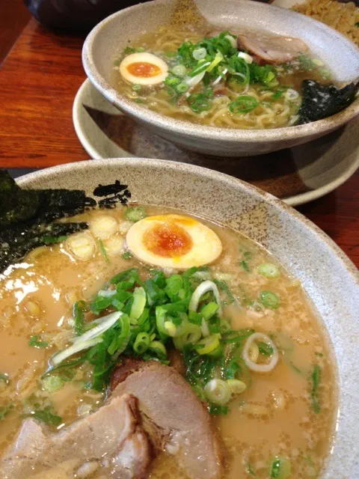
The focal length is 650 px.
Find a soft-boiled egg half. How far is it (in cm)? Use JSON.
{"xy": [173, 242], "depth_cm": 36.3}
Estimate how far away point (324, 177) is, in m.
0.446
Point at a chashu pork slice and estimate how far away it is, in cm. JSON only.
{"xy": [271, 47], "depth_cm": 54.3}
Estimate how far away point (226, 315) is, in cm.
34.2
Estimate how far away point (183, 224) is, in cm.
36.9
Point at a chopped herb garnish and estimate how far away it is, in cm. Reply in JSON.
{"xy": [315, 388], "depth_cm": 32.3}
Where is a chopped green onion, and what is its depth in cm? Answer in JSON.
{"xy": [74, 349], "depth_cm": 31.8}
